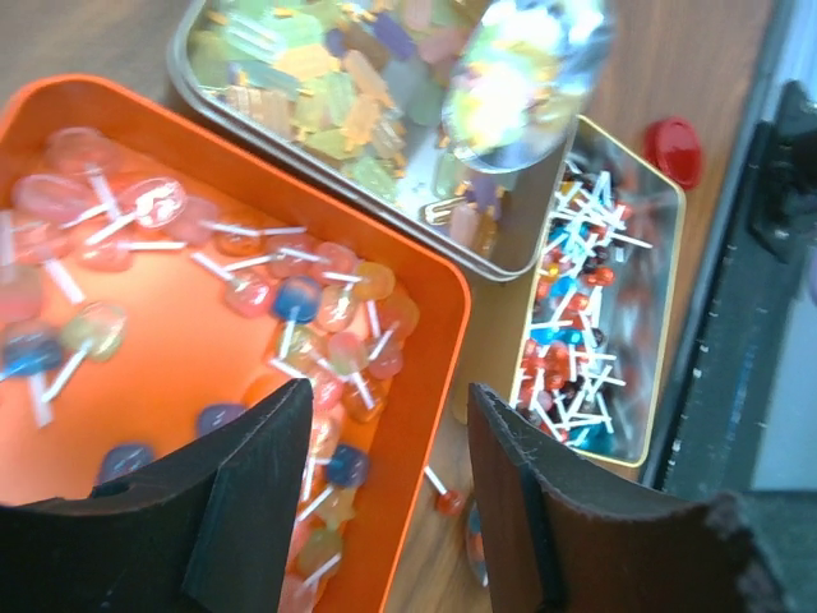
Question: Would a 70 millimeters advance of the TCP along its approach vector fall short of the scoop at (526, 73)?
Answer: yes

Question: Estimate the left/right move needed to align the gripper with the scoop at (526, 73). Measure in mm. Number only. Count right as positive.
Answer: 59

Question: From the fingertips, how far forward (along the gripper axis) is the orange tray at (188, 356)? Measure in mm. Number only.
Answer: 51

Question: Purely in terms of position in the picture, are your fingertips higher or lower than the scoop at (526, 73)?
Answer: lower

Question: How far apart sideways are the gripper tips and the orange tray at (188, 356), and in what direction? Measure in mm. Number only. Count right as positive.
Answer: -93

